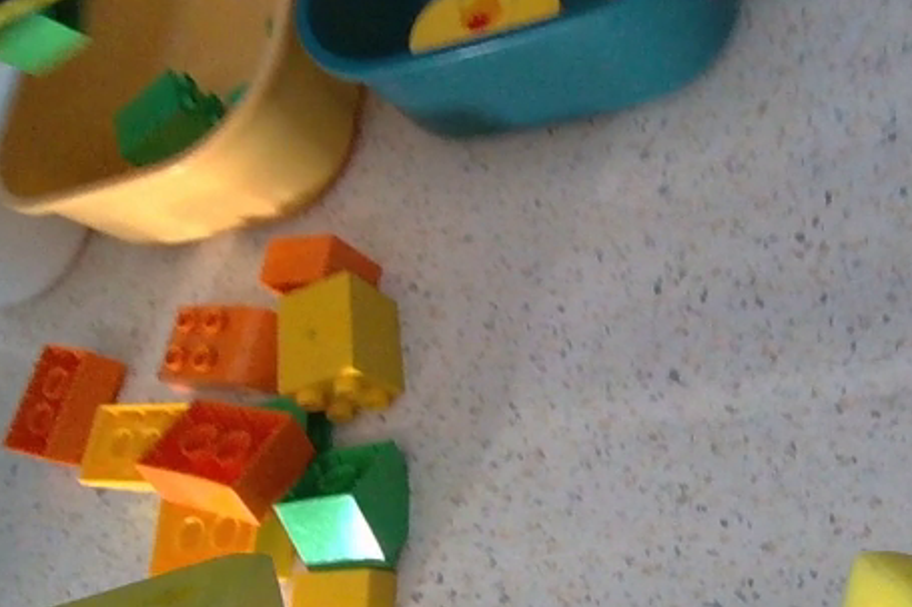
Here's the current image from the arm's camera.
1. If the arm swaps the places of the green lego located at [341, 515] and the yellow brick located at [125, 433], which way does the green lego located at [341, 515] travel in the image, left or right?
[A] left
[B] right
[A]
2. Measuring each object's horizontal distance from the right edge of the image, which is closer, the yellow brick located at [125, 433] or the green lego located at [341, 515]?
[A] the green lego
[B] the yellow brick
[A]
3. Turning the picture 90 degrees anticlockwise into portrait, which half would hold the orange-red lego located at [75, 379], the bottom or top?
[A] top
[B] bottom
[B]
